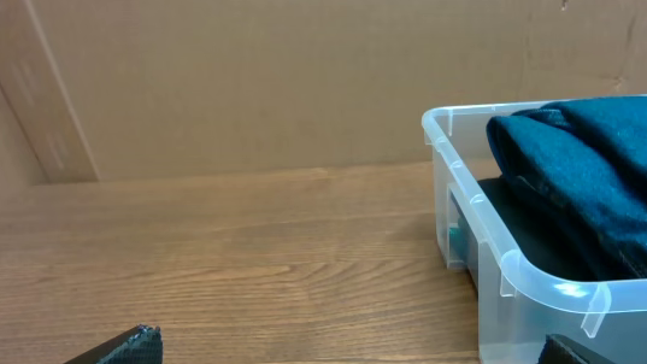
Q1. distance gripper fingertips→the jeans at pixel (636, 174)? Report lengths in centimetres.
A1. about 23.2 centimetres

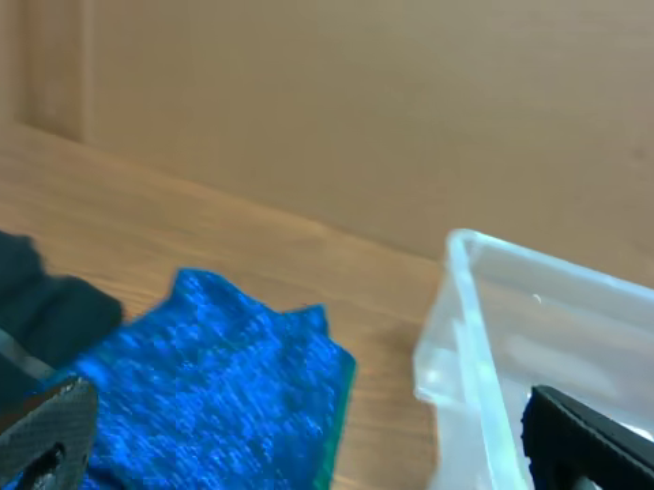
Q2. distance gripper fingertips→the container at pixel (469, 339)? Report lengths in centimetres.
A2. about 21.0 centimetres

